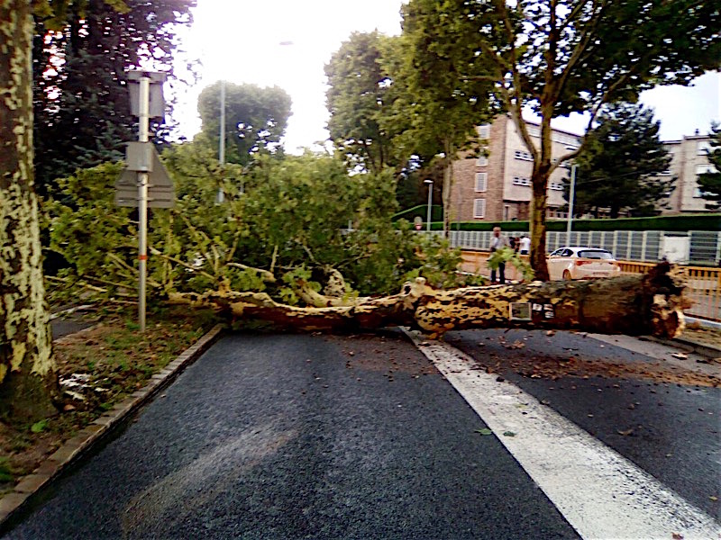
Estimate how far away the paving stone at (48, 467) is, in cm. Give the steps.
Endpoints: (37, 468), (59, 469)
Physical size ≈ 14.1 cm
Size in pixels = sqrt((59 - 37)^2 + (469 - 468)^2) = 22 px
Focal length ≈ 550 px
Distance from the camera = focal length * physical size / size in pixels = 550 * 14.1 / 22 = 352.5 cm
